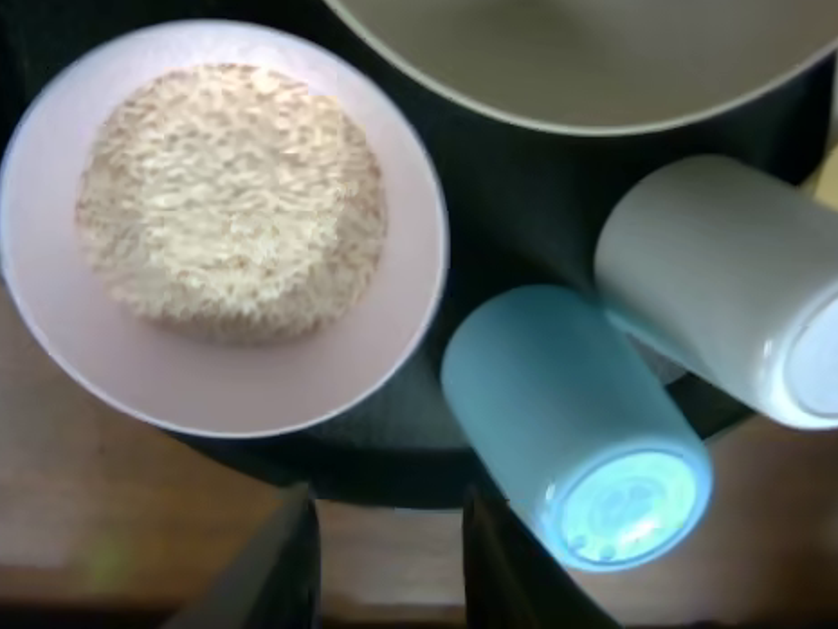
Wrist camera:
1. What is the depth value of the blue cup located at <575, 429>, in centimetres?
Looks like 17.4 centimetres.
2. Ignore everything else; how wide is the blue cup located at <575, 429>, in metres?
0.063 metres
